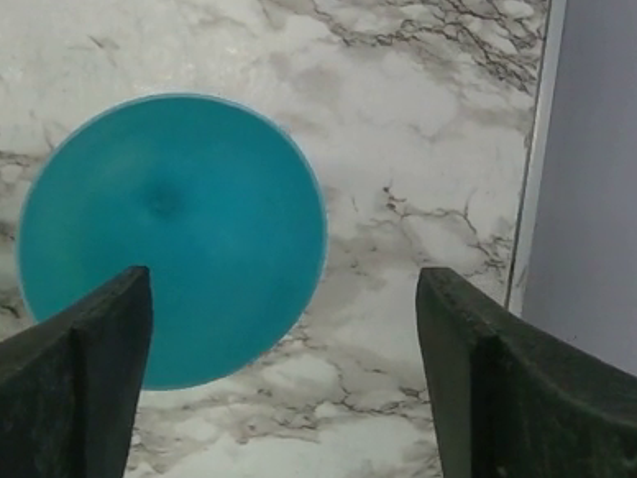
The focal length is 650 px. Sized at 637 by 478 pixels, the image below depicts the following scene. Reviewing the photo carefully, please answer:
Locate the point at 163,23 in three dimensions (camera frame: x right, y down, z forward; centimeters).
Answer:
(-7.9, -11.0, 32.2)

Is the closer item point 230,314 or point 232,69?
point 230,314

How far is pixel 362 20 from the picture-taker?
351mm

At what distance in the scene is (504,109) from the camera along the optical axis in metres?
0.384

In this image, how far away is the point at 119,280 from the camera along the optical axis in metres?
0.133

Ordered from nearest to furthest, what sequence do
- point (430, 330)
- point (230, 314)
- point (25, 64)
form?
point (430, 330)
point (230, 314)
point (25, 64)

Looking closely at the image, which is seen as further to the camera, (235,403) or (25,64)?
(235,403)

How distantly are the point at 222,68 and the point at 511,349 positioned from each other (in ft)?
0.897

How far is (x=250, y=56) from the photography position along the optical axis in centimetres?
33.7

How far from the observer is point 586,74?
394mm

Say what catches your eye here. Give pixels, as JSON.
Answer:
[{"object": "teal wine glass", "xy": [173, 235]}]

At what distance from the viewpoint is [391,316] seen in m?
0.384

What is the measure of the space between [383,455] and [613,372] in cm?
33.0

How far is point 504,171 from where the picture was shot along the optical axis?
39.0 cm

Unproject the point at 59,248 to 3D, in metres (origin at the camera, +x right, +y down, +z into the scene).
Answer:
(-0.073, 0.003, 0.183)

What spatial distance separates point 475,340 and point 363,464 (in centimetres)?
31.6

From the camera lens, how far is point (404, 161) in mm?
371

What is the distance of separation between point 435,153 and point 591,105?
0.105 m
